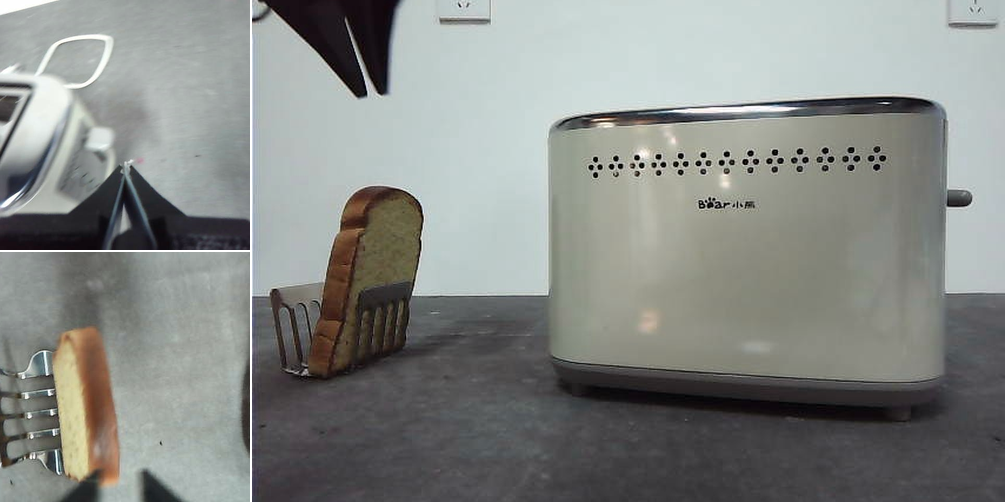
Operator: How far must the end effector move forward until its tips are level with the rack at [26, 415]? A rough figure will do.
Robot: about 202mm
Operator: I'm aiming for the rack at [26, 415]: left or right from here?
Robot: left
